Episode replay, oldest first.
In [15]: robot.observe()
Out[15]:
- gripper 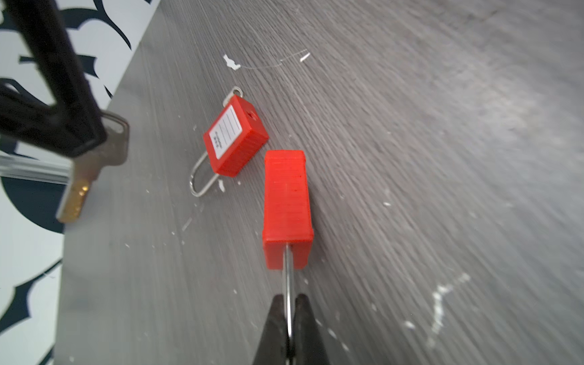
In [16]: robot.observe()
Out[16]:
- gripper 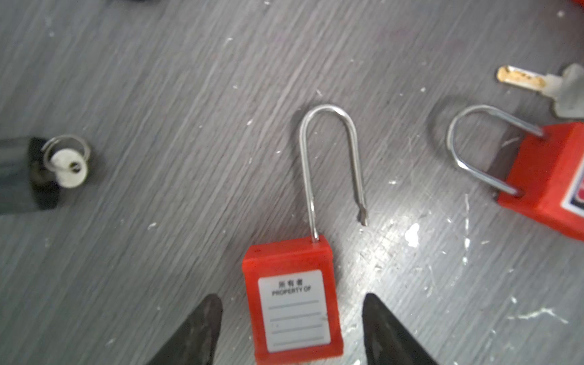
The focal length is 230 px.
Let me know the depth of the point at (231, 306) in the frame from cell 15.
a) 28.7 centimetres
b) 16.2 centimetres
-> b
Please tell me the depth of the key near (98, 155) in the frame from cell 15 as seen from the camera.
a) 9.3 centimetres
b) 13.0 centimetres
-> a
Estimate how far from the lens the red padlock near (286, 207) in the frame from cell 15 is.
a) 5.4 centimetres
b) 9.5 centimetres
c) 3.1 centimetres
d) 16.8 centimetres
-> b
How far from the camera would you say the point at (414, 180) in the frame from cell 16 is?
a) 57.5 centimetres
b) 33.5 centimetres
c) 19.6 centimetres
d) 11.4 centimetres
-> d
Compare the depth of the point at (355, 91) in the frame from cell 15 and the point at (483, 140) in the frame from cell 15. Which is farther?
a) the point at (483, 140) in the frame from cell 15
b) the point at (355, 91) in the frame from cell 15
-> b
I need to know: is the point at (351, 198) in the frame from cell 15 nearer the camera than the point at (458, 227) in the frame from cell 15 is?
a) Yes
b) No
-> b
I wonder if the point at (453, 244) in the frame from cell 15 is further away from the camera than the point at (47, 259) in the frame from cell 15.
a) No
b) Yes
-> a
